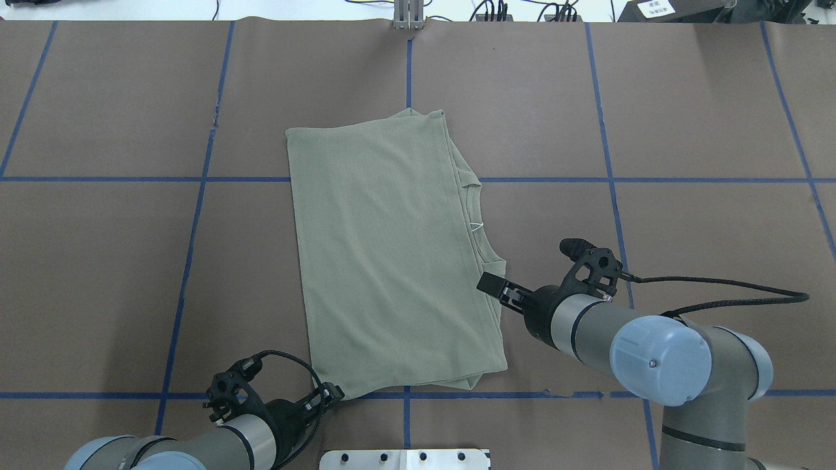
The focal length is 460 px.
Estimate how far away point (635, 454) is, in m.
0.73
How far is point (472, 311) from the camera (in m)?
0.81
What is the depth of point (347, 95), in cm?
97.1
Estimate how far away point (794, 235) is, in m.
0.86
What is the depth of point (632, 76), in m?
0.99
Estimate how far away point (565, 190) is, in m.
0.90
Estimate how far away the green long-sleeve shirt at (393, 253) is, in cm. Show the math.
Physical size ≈ 34.1 cm
Edges: (300, 263), (486, 243)
Size in the image = √((486 − 300)² + (263 − 243)²) = 187 px
Depth = focal length × physical size / size in the image = 460 × 34.1 / 187 = 83.9 cm
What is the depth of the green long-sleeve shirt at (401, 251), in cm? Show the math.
Physical size ≈ 52.8 cm
Edges: (386, 115), (416, 387)
Size in the image = √((416 − 386)² + (387 − 115)²) = 274 px
Depth = focal length × physical size / size in the image = 460 × 52.8 / 274 = 88.6 cm
